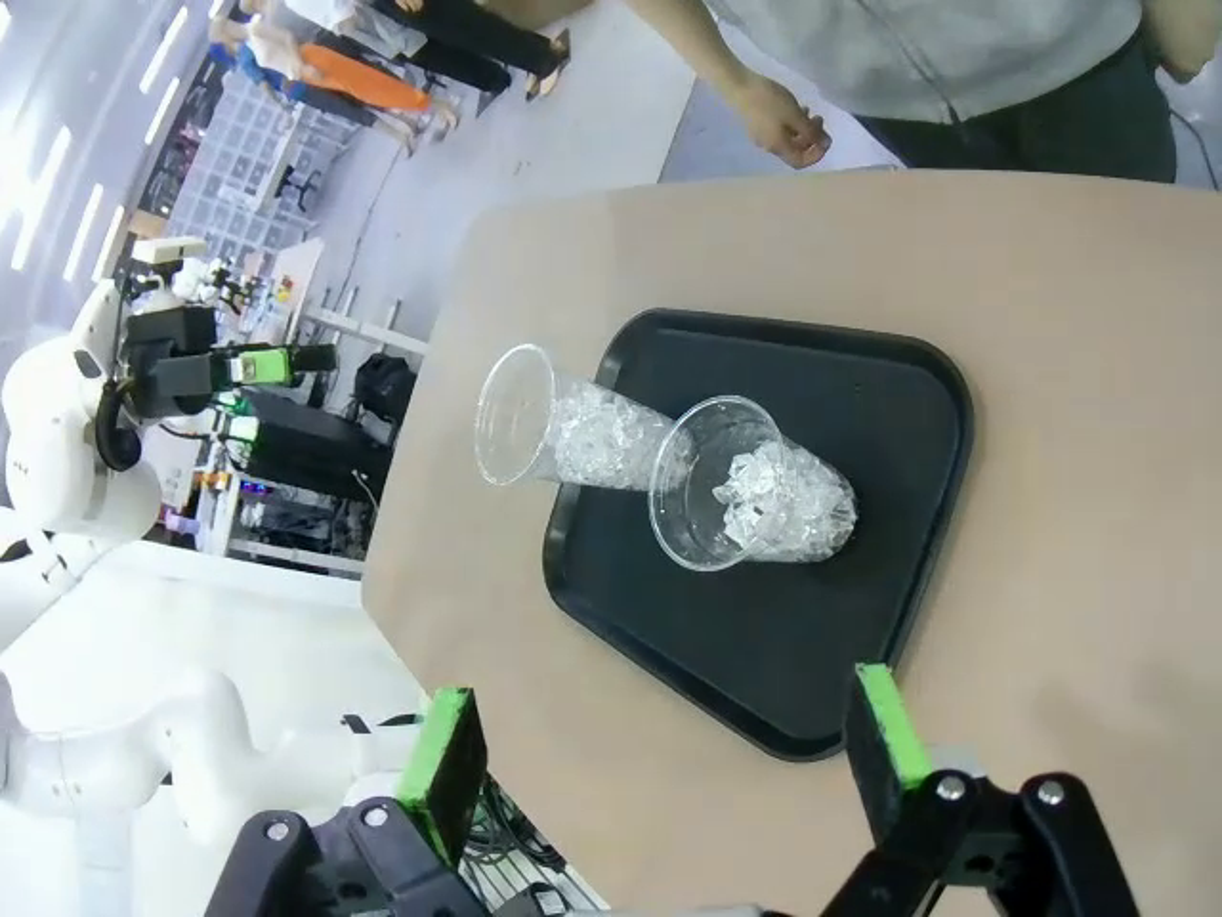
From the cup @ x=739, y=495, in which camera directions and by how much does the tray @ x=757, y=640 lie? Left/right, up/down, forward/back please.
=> right 0.9in / down 3.8in / forward 1.8in
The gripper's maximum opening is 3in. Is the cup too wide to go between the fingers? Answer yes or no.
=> yes
